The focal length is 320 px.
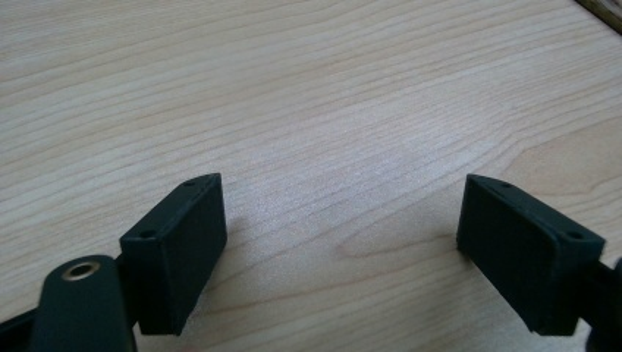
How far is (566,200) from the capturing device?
0.363ft

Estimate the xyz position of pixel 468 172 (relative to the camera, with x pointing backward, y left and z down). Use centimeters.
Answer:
(-11.6, -5.8, -0.1)

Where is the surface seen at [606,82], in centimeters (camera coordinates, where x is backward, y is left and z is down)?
(-13.7, -12.8, -4.1)

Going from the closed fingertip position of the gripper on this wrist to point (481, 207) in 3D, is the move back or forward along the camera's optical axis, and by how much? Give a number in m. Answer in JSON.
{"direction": "back", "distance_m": 0.033}

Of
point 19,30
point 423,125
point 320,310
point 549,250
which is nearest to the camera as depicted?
point 549,250

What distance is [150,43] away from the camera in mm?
149

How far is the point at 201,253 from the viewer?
76mm

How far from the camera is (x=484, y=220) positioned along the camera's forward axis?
3.13 inches

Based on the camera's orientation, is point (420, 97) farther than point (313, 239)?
Yes

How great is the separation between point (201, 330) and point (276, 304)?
2.2 centimetres

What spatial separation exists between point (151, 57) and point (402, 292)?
0.14 metres

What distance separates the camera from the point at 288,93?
0.13m

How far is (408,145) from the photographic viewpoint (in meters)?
0.12

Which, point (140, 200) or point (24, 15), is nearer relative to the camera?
point (140, 200)

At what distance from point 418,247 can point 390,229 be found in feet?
0.03

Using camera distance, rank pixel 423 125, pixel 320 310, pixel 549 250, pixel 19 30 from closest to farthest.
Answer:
pixel 549 250, pixel 320 310, pixel 423 125, pixel 19 30

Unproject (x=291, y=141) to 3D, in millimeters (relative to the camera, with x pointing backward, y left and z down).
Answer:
(-122, 8, -13)

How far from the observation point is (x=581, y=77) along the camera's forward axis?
0.14m

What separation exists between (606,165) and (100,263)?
162mm

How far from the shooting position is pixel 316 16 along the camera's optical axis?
0.519 feet

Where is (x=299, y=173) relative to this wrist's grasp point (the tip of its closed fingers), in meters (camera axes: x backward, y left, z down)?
(-0.002, 0.014, -0.008)

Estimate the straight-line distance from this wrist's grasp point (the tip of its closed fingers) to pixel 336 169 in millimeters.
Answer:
10

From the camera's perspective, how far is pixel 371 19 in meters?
0.16

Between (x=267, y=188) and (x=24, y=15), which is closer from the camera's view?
(x=267, y=188)

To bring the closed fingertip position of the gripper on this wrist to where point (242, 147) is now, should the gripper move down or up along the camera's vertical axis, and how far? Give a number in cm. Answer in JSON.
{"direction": "up", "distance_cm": 1.8}

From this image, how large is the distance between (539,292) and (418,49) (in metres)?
0.12
